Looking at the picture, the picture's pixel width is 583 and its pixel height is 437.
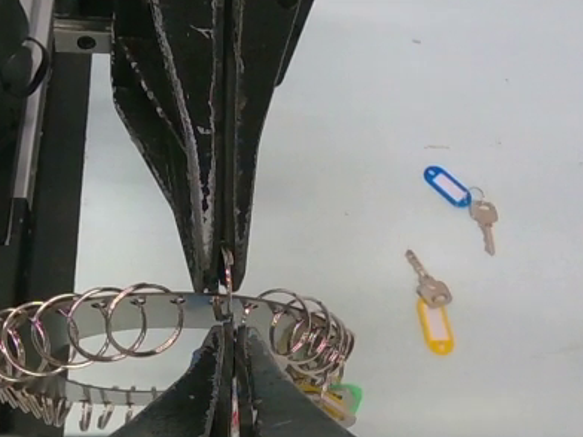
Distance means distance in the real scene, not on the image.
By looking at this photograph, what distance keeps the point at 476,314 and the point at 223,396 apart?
0.402m

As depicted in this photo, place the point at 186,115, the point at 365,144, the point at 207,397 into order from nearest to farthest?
the point at 207,397 → the point at 186,115 → the point at 365,144

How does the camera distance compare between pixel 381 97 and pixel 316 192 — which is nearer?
pixel 316 192

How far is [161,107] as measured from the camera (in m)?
0.167

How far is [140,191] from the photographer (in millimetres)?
463

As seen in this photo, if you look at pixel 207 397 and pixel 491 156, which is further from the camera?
pixel 491 156

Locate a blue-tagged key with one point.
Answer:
(452, 186)

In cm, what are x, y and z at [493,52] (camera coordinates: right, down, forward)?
(20.8, -17.1, 64.0)

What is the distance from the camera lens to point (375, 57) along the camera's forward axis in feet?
1.969

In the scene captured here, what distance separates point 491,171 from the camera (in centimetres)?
54.9

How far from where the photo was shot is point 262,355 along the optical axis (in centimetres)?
11.7

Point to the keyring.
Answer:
(101, 344)

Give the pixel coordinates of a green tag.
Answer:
(353,400)

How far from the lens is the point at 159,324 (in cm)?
17.2

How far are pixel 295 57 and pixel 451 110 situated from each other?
15.8cm

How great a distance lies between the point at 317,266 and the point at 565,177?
26.7 centimetres

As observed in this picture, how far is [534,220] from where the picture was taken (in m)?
0.528

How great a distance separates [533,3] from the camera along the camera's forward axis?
2.295 feet

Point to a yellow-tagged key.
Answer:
[435, 324]

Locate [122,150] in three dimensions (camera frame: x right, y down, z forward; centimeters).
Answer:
(-14.1, -5.6, 48.0)

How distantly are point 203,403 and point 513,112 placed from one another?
0.572 meters
